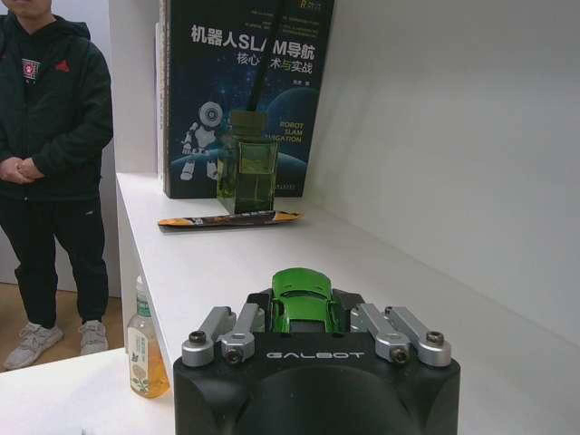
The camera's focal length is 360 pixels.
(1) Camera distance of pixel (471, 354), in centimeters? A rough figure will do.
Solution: ~21 centimeters
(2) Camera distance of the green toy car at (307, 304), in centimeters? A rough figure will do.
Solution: ~20 centimeters
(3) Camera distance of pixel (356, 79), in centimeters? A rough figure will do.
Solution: ~40 centimeters
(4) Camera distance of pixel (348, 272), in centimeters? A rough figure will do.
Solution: ~30 centimeters
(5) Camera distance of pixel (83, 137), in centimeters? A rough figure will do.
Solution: ~132 centimeters
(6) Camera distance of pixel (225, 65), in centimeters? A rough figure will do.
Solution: ~42 centimeters
